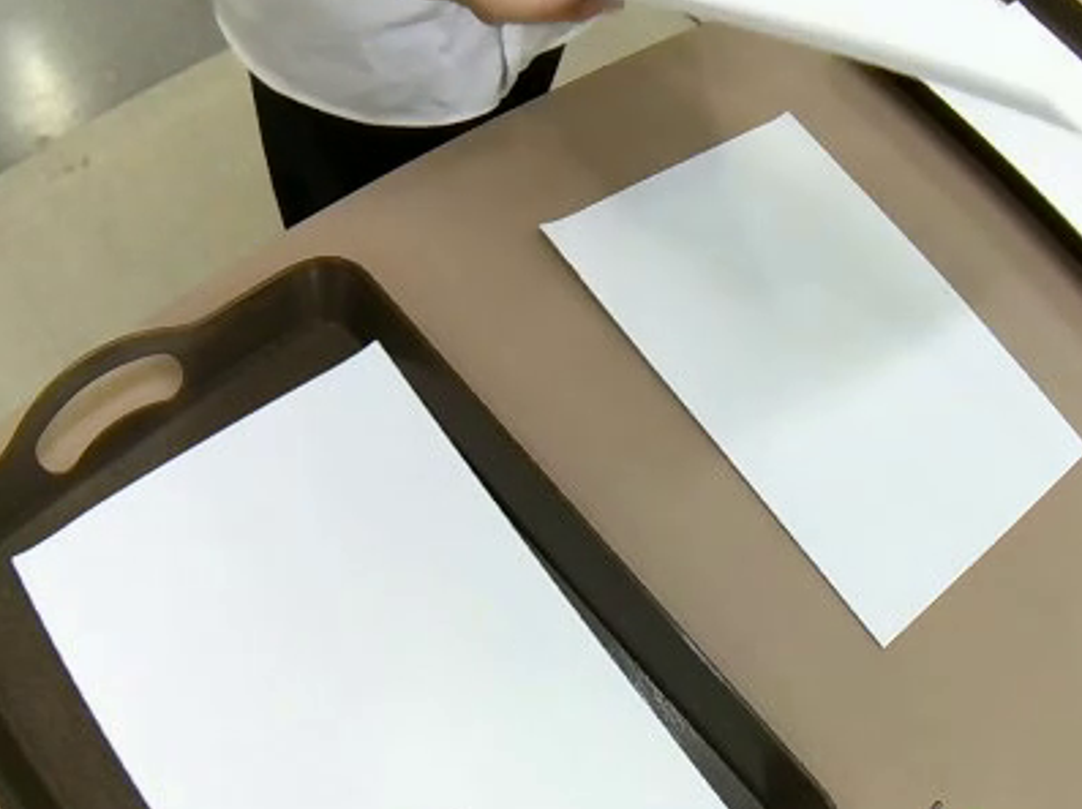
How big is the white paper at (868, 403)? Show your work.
Physical span ≈ 29.3 cm
Edge pixels: (674, 167), (987, 549)
Span in the image = sqrt((987 - 674)^2 + (549 - 167)^2) = 494 px
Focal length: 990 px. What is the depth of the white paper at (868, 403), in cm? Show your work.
Distance from the camera = focal length * physical span / span in the image = 990 * 29.3 / 494 = 58.7 cm
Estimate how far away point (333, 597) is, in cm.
43.1
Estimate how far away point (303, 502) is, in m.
0.441
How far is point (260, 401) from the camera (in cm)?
45.2
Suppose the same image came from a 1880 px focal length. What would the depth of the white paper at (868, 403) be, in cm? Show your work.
Distance from the camera = focal length * physical span / span in the image = 1880 * 29.3 / 494 = 111.5 cm
